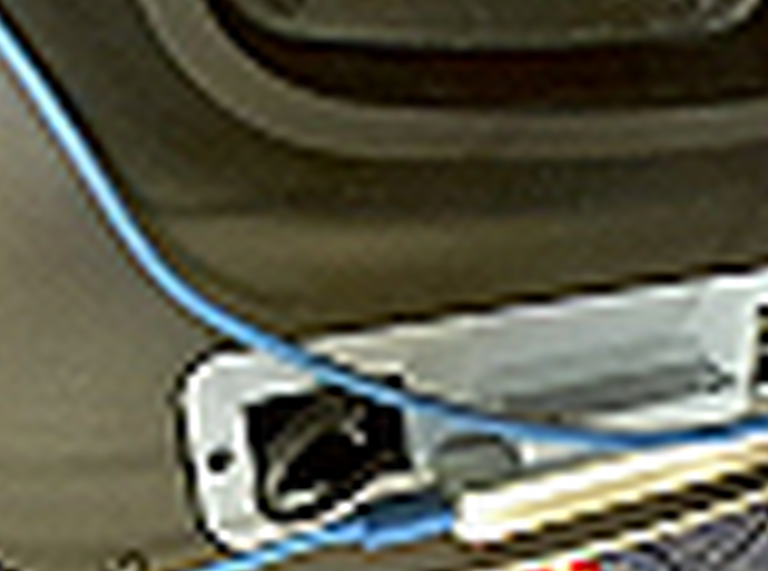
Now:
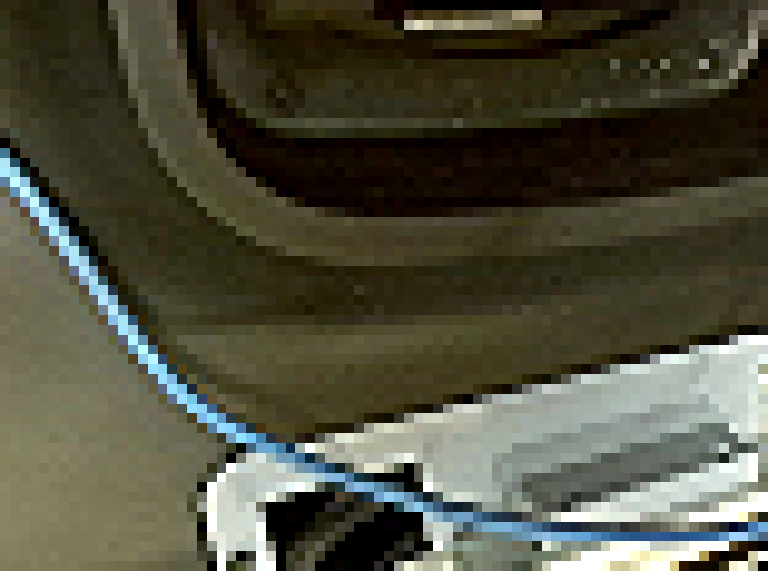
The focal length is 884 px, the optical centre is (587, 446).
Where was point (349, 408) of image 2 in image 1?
[334, 312]
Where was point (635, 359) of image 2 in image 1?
[624, 288]
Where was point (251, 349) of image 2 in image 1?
[239, 241]
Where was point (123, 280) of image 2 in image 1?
[113, 160]
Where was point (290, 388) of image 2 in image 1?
[277, 286]
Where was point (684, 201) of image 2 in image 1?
[682, 121]
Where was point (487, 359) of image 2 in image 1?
[475, 273]
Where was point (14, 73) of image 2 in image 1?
out of view
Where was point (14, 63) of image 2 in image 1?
out of view
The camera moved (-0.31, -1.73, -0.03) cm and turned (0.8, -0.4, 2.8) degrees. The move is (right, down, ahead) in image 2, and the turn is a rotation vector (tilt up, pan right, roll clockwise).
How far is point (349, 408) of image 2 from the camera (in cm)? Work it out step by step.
Match in image 1: (334, 312)
Lens distortion: small
Without the rotation = (334, 312) rotated by (-0.8, 0.4, -2.8) degrees = (335, 337)
Shift in y = 337 − 408 = -71 px
Pixels from centre = 337 − 446 = -109 px
Depth = (focal length × move down − pixels from centre × move ahead) / shift = (884 × (-1.73) − (-109) × (-0.03)) / (-71) = (-1529.32 − 3.27) / (-71) = -1532.59 / (-71) = 21.6 cm
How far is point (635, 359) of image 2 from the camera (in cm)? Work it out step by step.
Match in image 1: (624, 288)
Lens distortion: small
Without the rotation = (624, 288) rotated by (-0.8, 0.4, -2.8) degrees = (623, 299)
Shift in y = 299 − 359 = -60 px
Pixels from centre = 299 − 446 = -147 px
Depth = (focal length × move down − pixels from centre × move ahead) / shift = (884 × (-1.73) − (-147) × (-0.03)) / (-60) = (-1529.32 − 4.41) / (-60) = -1533.73 / (-60) = 25.6 cm
